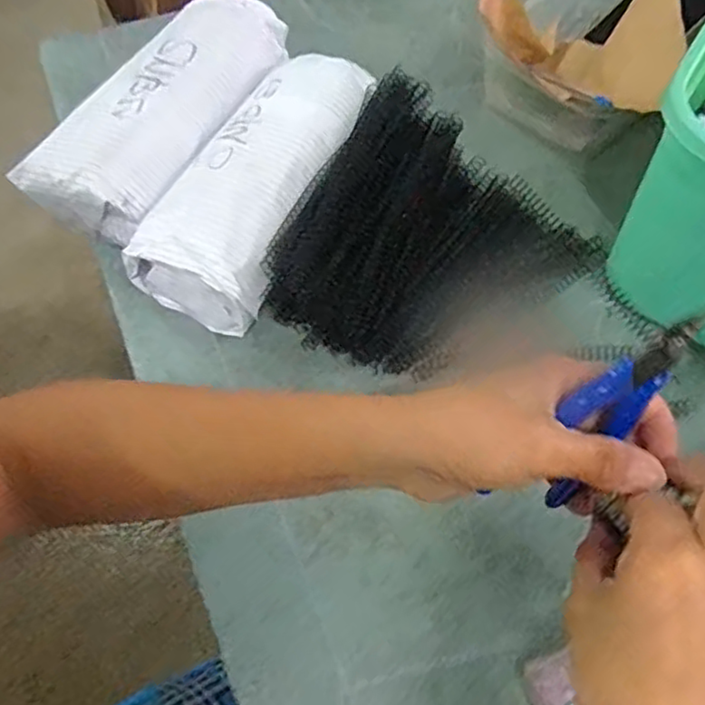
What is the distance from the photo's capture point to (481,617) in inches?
16.94

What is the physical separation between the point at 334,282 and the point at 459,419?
265 millimetres

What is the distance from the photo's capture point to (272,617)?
432 mm

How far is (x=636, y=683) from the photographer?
21.9 cm

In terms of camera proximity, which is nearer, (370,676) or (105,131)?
(370,676)

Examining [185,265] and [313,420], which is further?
[185,265]

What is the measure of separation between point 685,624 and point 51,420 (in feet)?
0.929

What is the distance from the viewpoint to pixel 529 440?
26.8 centimetres

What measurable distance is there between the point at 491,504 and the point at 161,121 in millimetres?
405

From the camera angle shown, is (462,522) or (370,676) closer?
(370,676)

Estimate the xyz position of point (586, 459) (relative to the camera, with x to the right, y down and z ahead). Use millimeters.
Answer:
(96, 44, 270)

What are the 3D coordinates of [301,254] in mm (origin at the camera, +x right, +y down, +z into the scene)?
(-38, -74, 507)

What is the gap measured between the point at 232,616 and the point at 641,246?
405 mm

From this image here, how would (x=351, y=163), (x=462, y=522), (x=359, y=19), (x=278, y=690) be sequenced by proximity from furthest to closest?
(x=359, y=19) > (x=351, y=163) > (x=462, y=522) > (x=278, y=690)

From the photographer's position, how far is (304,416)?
0.311 m

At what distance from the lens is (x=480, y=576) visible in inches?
17.44

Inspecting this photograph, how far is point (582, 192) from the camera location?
63.2 cm

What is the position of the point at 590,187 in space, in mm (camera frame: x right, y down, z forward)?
(229, -159, 637)

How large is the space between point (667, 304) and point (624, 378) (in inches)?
11.24

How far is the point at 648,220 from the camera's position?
1.640 feet

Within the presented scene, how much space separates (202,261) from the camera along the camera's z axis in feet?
1.593

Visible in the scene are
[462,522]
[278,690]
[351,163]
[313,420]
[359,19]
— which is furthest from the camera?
[359,19]

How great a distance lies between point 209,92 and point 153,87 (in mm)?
46
